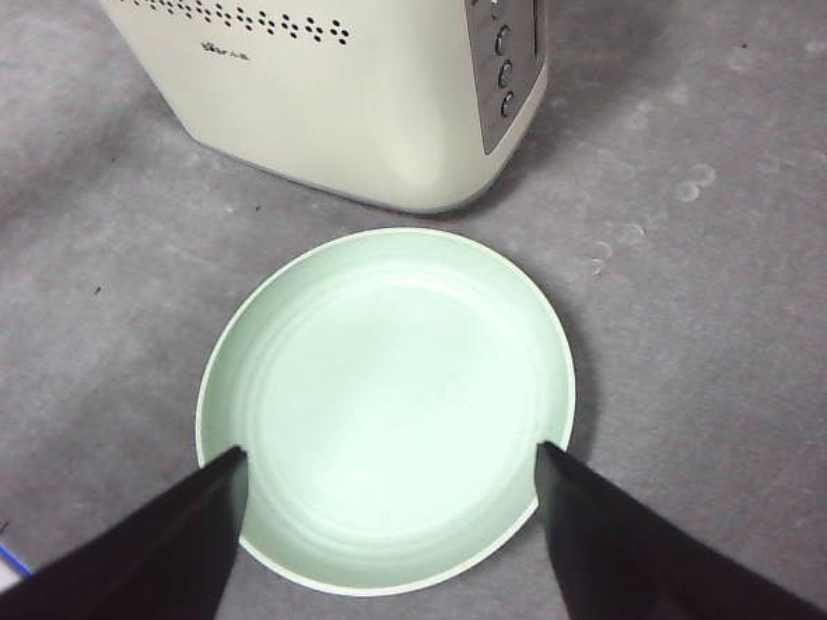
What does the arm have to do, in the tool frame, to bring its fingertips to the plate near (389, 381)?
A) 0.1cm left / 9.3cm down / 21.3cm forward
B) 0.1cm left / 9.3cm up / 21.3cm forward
A)
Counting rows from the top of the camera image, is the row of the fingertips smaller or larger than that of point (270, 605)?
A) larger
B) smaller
B)
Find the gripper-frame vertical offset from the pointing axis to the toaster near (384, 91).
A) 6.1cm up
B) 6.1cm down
A)
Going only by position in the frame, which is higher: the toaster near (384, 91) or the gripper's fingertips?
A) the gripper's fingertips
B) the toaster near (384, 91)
B)
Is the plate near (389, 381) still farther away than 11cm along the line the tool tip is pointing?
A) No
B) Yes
B)
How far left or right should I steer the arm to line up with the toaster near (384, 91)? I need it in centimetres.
0.3cm left
